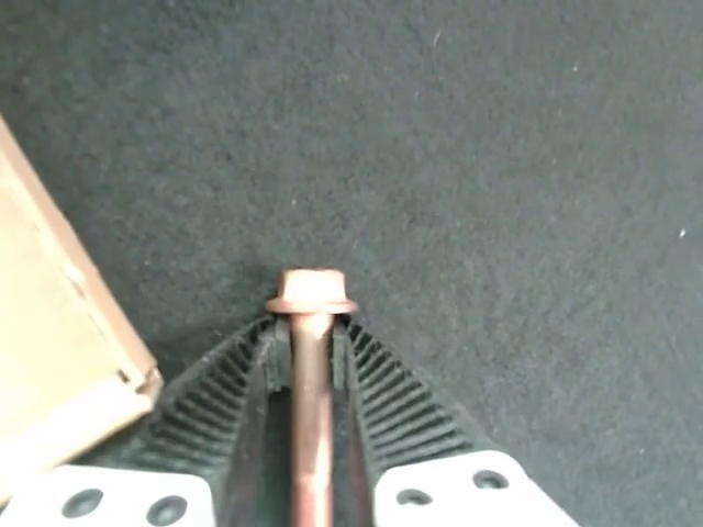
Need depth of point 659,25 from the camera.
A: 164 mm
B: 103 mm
A

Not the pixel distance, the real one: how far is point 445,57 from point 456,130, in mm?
22 mm

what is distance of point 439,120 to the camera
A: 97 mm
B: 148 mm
B

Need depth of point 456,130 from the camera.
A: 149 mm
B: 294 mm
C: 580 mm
A

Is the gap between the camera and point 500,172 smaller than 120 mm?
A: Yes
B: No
B

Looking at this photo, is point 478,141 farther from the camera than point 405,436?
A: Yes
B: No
A

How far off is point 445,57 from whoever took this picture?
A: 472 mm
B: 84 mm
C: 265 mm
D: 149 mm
D

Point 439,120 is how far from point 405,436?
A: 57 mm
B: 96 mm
B

